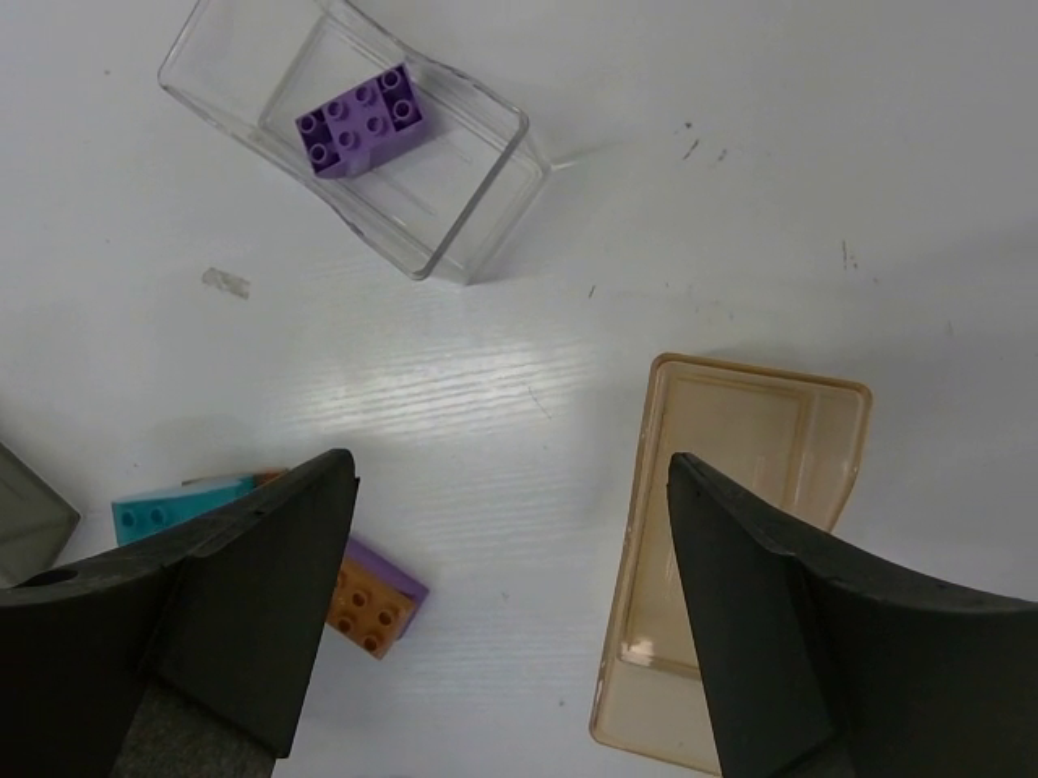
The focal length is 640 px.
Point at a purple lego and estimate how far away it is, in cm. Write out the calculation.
Pixel: (373, 122)
Endpoints: (308, 157), (416, 100)
Size in pixels = sqrt((416 - 308)^2 + (157 - 100)^2) = 122 px
Actual size: about 6.1 cm
Depth = focal length * actual size / size in pixels = 640 * 6.1 / 122 = 32.0 cm
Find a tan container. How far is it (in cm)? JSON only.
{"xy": [784, 433], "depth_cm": 29.6}
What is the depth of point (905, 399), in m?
0.28
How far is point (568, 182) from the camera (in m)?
0.31
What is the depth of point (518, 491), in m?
0.32
